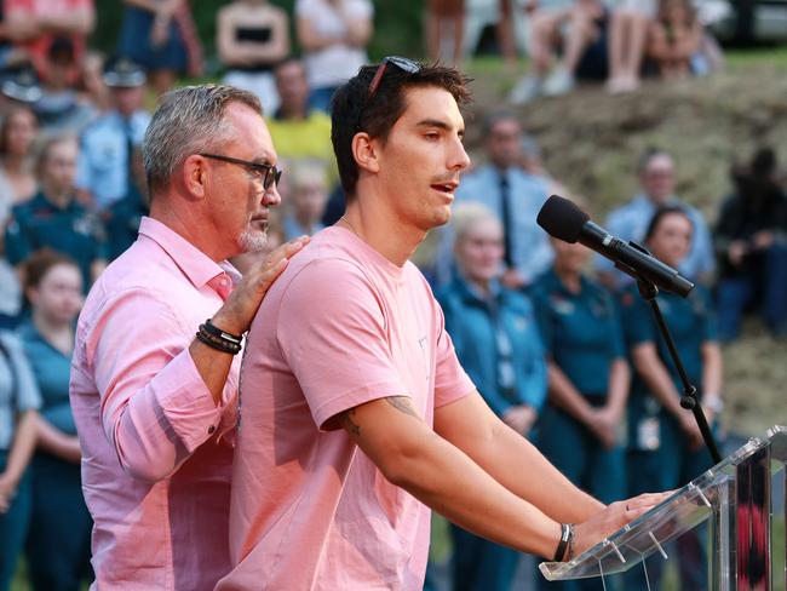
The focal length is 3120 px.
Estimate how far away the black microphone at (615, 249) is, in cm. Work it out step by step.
Edges: (542, 206), (688, 294)
Physical span across the line of sight: about 39.2 cm
Span in the image = sqrt((688 - 542)^2 + (294 - 206)^2) = 170 px
Distance from the camera = focal length * physical span / span in the image = 3120 * 39.2 / 170 = 719.4 cm
